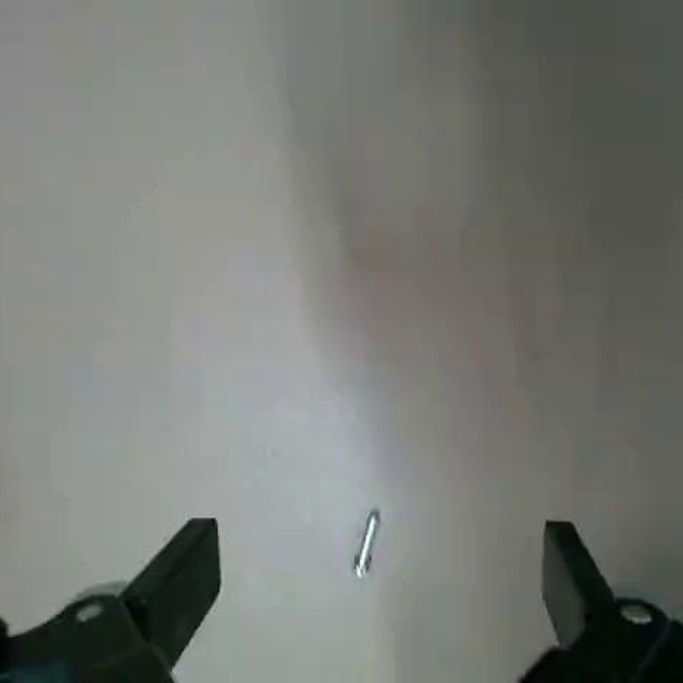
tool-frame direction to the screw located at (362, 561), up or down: Down.
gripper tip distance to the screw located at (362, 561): 159 millimetres.
